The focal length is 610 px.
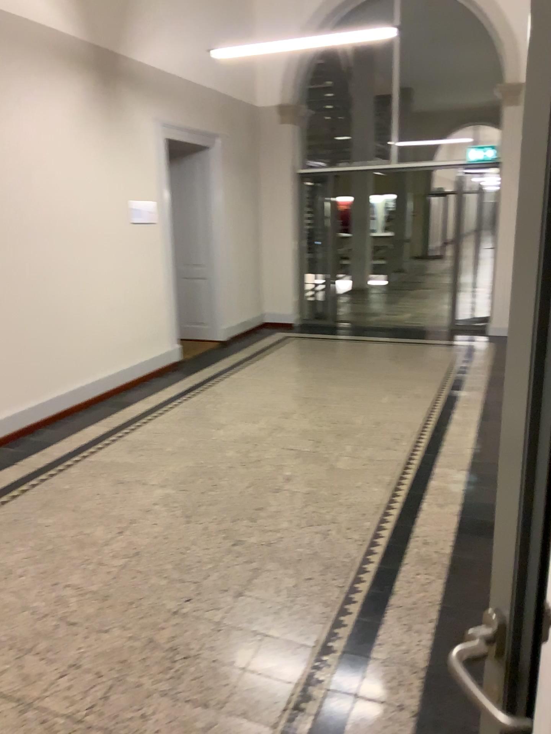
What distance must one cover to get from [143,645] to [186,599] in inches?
12.0

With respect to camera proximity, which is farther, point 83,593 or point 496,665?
point 83,593

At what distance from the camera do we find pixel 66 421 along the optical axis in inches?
188

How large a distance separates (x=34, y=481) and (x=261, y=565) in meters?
1.69

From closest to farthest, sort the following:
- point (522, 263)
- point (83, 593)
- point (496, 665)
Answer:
point (522, 263)
point (496, 665)
point (83, 593)

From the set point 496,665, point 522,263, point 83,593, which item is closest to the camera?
point 522,263

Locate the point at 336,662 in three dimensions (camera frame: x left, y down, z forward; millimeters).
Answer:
(-222, 1095, 2188)

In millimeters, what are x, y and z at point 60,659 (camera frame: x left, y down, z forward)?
(785, 1104, 2227)

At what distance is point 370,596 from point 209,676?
2.52ft

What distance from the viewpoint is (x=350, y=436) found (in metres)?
4.38

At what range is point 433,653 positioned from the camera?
2.20m

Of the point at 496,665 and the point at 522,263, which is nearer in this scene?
the point at 522,263

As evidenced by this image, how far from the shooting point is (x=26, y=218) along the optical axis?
4555mm

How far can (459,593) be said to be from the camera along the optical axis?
254 centimetres

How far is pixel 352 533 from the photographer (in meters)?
3.08

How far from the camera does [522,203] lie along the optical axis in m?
0.67

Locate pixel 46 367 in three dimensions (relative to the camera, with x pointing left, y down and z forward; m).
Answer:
(1.83, 0.06, 4.87)

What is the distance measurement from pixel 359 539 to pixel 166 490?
120cm

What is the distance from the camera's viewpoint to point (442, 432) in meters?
4.39

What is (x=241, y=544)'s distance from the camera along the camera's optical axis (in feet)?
9.78

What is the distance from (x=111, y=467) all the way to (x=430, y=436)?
2.21 m

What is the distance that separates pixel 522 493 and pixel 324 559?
2262 millimetres
